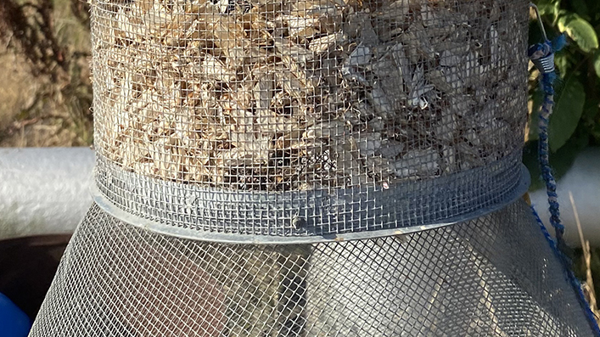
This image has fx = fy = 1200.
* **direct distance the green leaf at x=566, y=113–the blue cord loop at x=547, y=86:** 16.9 centimetres.
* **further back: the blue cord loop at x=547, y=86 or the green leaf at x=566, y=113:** The green leaf.
